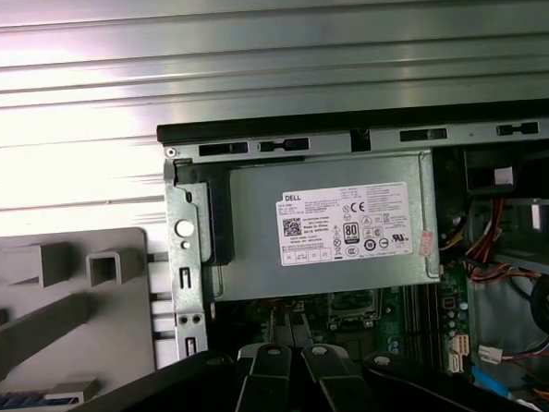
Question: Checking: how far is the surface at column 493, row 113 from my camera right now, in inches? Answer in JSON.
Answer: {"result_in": 8.1}

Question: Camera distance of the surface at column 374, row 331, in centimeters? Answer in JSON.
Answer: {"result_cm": 35.6}

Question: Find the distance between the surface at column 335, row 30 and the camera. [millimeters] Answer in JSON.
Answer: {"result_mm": 368}

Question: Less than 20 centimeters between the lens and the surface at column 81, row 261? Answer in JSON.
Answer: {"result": false}

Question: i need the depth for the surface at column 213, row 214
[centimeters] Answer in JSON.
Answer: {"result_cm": 20.0}

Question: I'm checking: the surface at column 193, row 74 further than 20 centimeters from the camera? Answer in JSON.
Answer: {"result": true}

